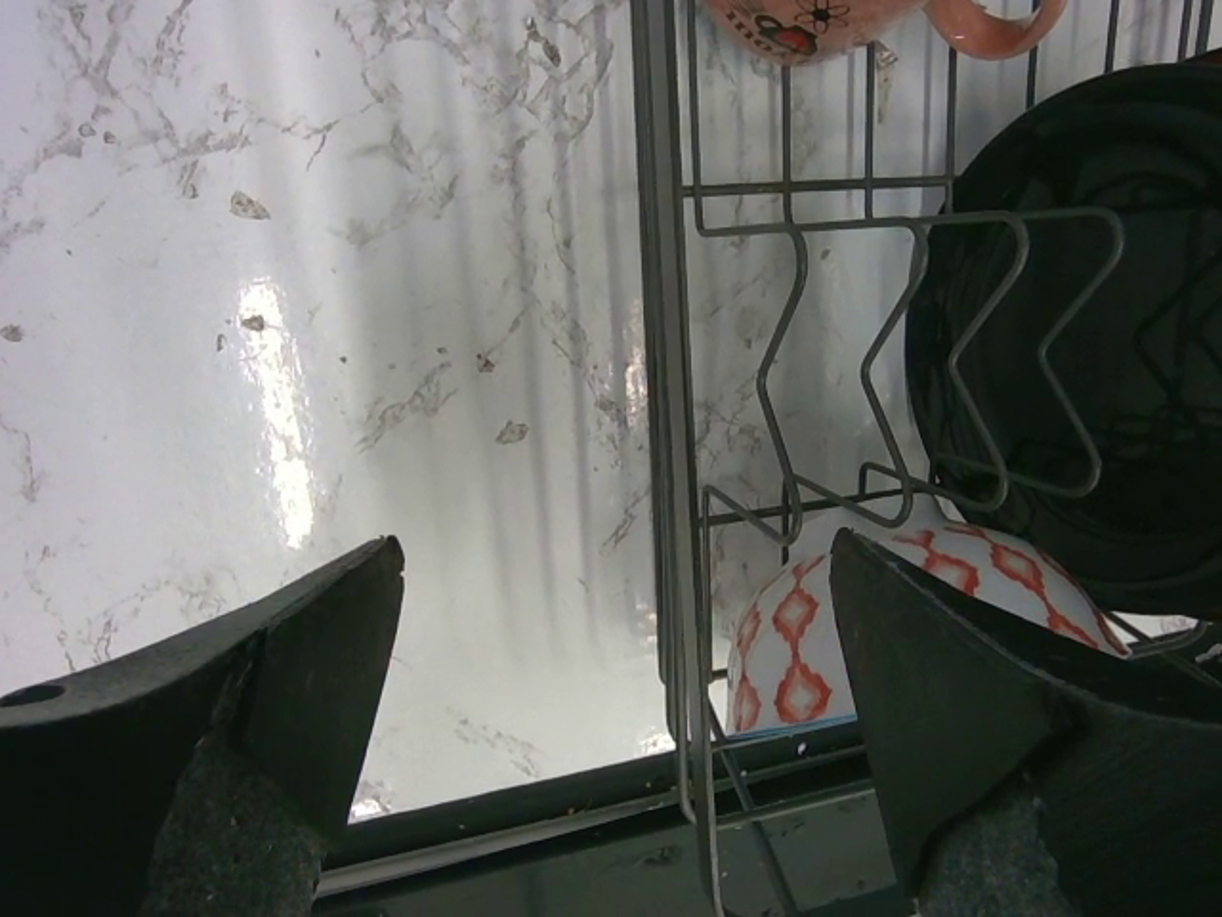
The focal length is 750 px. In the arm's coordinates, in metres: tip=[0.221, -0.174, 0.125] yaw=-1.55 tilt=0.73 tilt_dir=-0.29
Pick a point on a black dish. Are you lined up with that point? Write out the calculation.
Black dish: at (1127, 142)
Going straight down, the gripper lands at: (529, 453)
Error right in the image ≈ 0.149 m
Error up in the image ≈ 0.092 m
Image right, in the arm's axes = (cos(yaw), sin(yaw)) = (cos(-1.55), sin(-1.55)) = (0.021, -1.000)
Image up, in the arm's axes = (-sin(yaw), cos(yaw)) = (1.000, 0.021)
Move = error right × image right + error up × image up = 0.149 × (0.021, -1.000) + 0.092 × (1.000, 0.021) = (0.095, -0.147) m
Goal = tip + move = (0.221, -0.174) + (0.095, -0.147) = (0.316, -0.321) m
Distance to move = √(0.095² + (-0.147)²) = 0.175 m
Lined up (within 0.02 m)? 0.175 ≥ 0.02, so no
